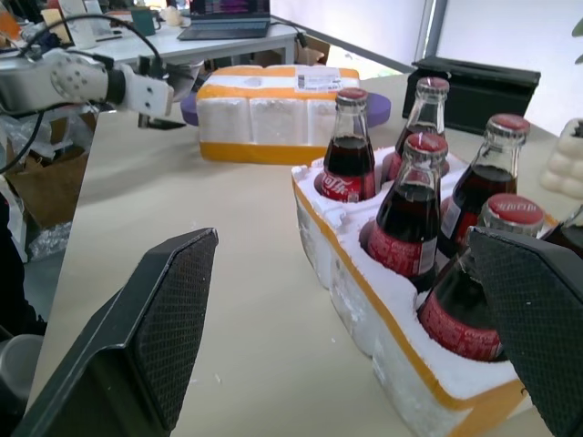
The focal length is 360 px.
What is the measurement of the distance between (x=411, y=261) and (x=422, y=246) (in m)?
0.01

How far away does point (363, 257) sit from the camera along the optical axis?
267 mm

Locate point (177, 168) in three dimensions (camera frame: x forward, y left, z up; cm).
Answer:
(58.0, 17.8, 7.9)

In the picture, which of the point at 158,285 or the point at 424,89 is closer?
the point at 158,285

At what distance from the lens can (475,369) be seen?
0.20 metres

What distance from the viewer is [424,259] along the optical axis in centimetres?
26.0

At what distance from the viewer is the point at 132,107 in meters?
0.50

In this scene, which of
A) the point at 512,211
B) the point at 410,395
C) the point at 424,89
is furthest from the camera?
the point at 424,89

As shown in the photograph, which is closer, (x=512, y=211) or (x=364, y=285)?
(x=512, y=211)

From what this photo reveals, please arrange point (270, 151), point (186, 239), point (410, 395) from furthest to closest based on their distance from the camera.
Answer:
point (270, 151) → point (410, 395) → point (186, 239)

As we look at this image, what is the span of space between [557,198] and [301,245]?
37.6 centimetres

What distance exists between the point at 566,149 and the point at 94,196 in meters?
0.66

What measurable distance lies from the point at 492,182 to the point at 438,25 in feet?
3.52

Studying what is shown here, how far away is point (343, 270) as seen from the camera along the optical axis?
28.7 cm

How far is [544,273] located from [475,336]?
0.15 metres

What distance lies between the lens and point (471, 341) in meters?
0.20

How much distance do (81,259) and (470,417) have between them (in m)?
0.42

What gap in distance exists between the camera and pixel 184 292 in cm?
7.6

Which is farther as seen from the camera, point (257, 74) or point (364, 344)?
point (257, 74)

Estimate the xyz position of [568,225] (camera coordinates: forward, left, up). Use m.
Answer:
(0.214, -0.169, -0.005)

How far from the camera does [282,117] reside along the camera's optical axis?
0.53 meters

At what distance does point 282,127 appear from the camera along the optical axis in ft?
1.75

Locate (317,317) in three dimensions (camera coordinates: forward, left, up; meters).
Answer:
(0.350, -0.029, -0.097)
